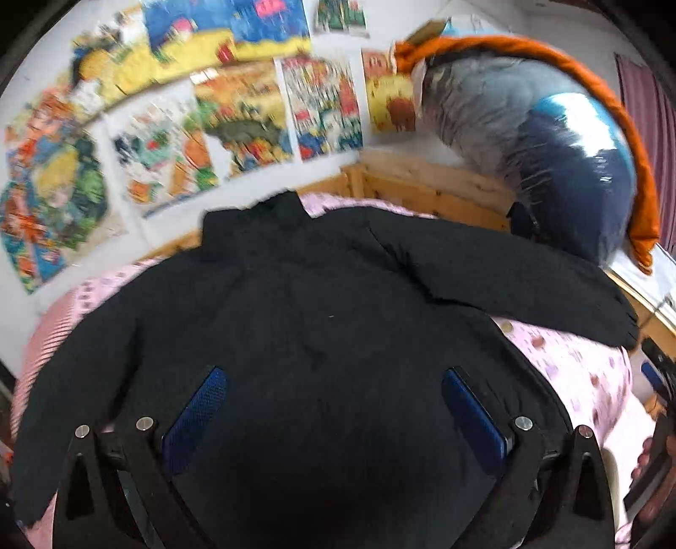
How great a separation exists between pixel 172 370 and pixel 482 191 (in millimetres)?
678

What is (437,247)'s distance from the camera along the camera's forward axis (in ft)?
1.191

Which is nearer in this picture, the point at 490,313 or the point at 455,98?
the point at 490,313

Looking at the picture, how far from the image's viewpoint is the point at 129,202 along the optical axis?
0.518m

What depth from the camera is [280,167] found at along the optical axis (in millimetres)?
717

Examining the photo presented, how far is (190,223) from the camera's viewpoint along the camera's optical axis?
653 millimetres

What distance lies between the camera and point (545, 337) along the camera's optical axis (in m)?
0.241

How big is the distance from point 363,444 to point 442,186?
2.037ft

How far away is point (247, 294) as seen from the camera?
363 mm

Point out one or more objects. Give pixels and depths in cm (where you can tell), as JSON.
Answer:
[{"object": "black padded jacket", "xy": [321, 321], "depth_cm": 30.8}, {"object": "pink apple-print quilt", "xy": [583, 359]}]

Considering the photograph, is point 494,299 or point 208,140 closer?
point 494,299

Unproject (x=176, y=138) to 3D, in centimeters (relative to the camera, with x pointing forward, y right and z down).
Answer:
(50.9, -42.1, -41.4)

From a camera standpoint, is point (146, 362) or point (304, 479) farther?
point (146, 362)

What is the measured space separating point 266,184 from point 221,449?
71.7cm

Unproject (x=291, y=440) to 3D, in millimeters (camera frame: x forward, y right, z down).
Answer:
(204, -38, 131)

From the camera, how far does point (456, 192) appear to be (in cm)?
56.1

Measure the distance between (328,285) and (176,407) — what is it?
296 millimetres

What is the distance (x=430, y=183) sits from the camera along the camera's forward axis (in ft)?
2.037
